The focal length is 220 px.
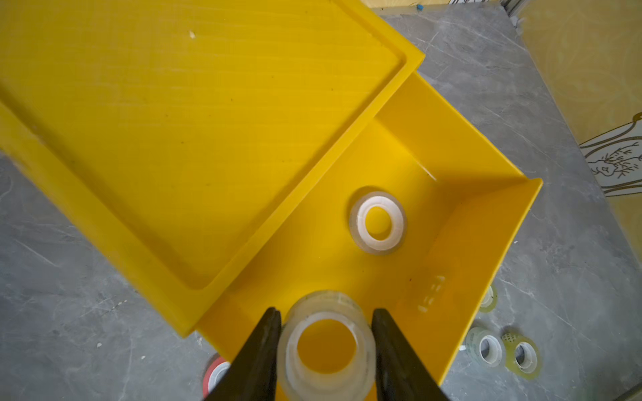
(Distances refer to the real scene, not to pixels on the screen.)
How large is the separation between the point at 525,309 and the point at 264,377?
44.9cm

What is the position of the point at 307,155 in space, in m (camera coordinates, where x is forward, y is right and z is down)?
(0.116, -0.008, -0.019)

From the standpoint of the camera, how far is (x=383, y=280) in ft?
0.580

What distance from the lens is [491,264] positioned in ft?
0.407

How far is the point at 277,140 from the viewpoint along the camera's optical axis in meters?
0.115

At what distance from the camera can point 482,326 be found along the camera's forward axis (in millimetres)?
332

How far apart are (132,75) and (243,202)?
0.082 meters

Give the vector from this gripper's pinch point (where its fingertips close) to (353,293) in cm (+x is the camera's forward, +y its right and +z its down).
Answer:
(7.6, 2.3, 2.1)

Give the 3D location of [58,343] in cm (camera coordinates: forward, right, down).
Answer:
(25.2, -29.7, 15.8)

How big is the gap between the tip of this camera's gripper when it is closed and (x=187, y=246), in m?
0.065

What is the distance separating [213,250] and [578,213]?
23.92 inches

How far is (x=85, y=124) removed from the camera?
0.331ft

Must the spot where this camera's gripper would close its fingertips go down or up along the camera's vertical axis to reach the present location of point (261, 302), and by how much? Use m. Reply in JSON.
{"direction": "down", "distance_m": 0.019}

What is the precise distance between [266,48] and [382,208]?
13.4 cm

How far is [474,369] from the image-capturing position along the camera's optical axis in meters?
0.315

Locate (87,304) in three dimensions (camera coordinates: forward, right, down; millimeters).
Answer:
(265, -279, 122)

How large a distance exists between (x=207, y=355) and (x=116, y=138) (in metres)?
0.272

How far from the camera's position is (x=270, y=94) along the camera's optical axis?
0.396 feet

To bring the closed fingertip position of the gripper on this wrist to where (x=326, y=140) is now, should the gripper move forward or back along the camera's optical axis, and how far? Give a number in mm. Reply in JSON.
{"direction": "forward", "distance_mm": 24}

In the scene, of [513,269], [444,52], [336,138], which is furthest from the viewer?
[444,52]

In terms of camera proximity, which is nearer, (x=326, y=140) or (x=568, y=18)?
(x=326, y=140)

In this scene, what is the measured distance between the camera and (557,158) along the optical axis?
0.437 meters

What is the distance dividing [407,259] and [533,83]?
55.4 cm

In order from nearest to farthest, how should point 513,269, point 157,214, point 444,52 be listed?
1. point 157,214
2. point 513,269
3. point 444,52

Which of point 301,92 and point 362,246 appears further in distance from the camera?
point 362,246

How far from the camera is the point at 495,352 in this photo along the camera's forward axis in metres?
0.313

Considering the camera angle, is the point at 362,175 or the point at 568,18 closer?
the point at 362,175
